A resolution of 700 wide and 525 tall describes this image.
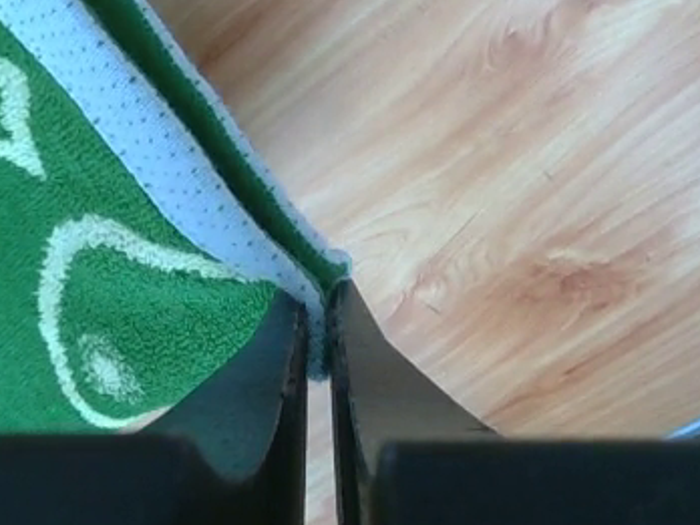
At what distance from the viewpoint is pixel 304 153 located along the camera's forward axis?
20.4 centimetres

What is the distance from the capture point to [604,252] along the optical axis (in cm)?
24.8

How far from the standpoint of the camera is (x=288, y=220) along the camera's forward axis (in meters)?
0.152

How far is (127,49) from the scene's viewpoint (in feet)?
0.499

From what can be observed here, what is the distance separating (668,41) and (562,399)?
15.1cm

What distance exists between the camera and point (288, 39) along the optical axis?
0.588 ft

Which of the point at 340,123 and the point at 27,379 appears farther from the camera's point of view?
the point at 27,379

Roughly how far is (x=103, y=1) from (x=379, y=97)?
0.241ft

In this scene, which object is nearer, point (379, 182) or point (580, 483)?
point (580, 483)

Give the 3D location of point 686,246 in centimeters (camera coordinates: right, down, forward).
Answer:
(10.7, -0.5, 25.1)

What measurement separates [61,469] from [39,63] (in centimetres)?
13.9

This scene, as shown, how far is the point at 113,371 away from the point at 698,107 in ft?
0.575

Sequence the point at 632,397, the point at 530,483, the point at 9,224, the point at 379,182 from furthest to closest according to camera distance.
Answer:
1. the point at 632,397
2. the point at 379,182
3. the point at 9,224
4. the point at 530,483

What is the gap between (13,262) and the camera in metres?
0.198

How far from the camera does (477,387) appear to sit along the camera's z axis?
11.37 inches

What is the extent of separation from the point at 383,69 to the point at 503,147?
0.144ft

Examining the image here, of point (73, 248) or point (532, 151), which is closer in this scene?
point (73, 248)

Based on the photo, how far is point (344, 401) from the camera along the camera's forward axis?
9.4 cm

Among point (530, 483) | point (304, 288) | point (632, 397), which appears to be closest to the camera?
point (530, 483)

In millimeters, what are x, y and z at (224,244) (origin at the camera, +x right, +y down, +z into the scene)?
(-25, -4, 157)

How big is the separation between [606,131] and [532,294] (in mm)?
64

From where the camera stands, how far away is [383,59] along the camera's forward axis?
7.36 inches

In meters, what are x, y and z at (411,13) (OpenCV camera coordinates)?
(0.014, -0.058, 0.179)
